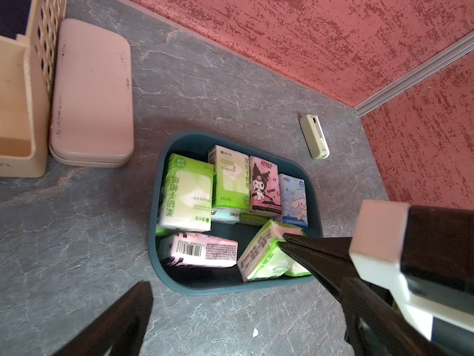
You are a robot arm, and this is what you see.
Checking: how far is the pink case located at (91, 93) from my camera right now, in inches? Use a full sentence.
Relative to the camera, the pink case located at (91, 93) sits at a depth of 8 inches.
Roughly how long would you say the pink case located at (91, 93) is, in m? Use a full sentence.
The longest measurement of the pink case located at (91, 93) is around 0.16 metres.
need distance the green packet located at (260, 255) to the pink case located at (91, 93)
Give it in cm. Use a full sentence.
The green packet located at (260, 255) and the pink case located at (91, 93) sit about 24 centimetres from each other.
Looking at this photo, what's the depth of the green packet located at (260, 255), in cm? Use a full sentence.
The camera is separated from the green packet located at (260, 255) by 21 centimetres.
